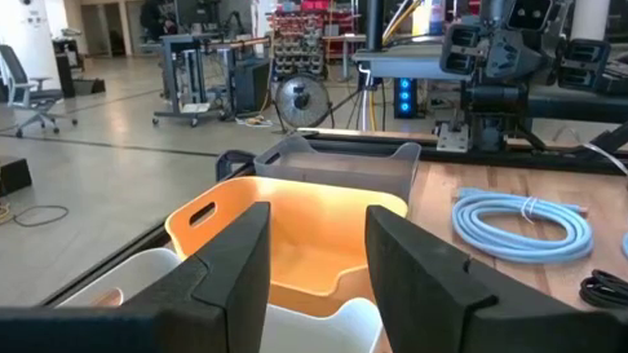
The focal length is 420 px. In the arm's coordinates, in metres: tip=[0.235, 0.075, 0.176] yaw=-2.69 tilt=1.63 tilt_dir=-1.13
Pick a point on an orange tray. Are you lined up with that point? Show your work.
Orange tray: pixel (290, 234)
Spot straight below the gripper: below the picture
Error right in the picture ≈ -0.009 m
Error up in the picture ≈ 0.312 m
Picture right, in the arm's axes = (cos(yaw), sin(yaw)) = (cos(-2.69), sin(-2.69)) = (-0.900, -0.436)
Picture up, in the arm's axes = (-sin(yaw), cos(yaw)) = (0.436, -0.900)
Move = error right · picture right + error up · picture up = -0.009 · (-0.900, -0.436) + 0.312 · (0.436, -0.900) = (0.144, -0.277) m
New position = tip + move = (0.235, 0.075) + (0.144, -0.277) = (0.379, -0.202) m
Length of the move = √(0.144² + (-0.277)²) = 0.312 m
Lined up (within 0.02 m)? 0.312 ≥ 0.02, so no
